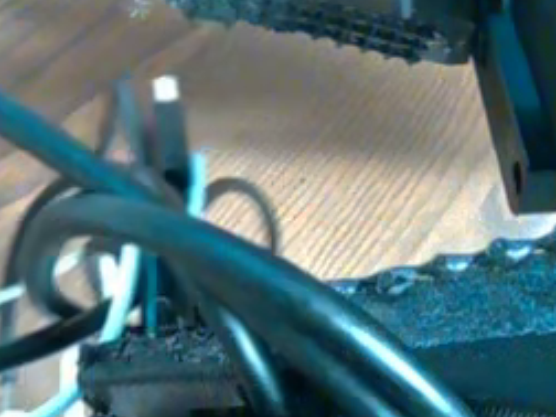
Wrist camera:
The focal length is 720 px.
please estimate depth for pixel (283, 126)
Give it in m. The depth is 0.401 m.
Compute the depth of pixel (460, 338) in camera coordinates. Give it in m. Depth: 0.076 m.
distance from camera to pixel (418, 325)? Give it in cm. Approximately 8.0 cm.
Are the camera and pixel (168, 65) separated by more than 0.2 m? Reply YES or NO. YES.
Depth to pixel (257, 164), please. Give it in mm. Around 386 mm.
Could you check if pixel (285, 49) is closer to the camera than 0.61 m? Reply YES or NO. YES.
